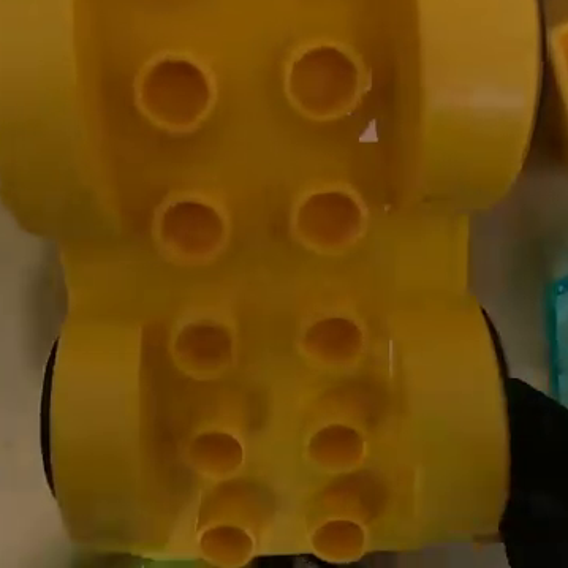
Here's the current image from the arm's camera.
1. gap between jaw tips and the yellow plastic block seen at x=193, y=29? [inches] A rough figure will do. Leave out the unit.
2
